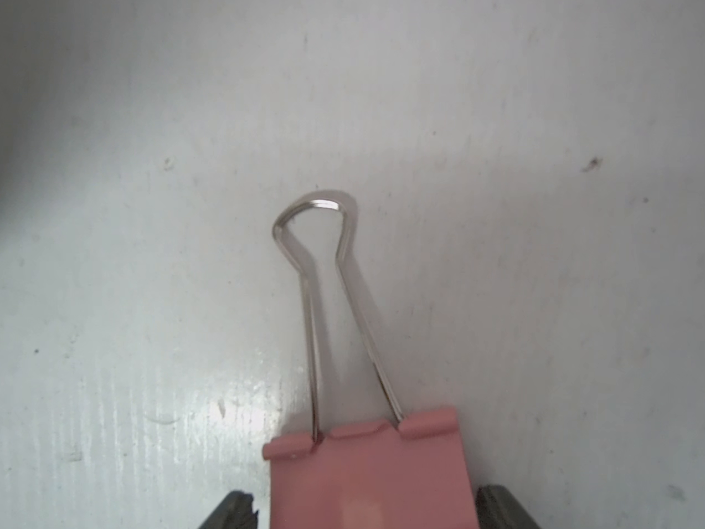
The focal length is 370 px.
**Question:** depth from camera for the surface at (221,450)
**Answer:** 103mm

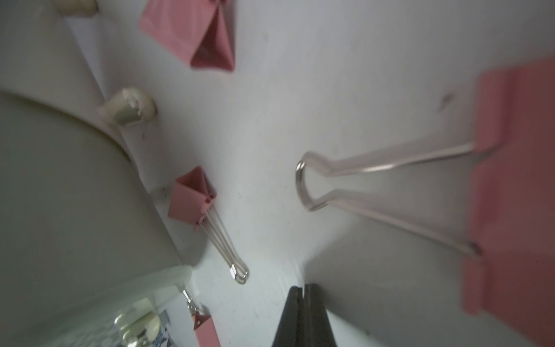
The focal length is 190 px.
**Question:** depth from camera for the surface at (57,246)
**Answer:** 79mm

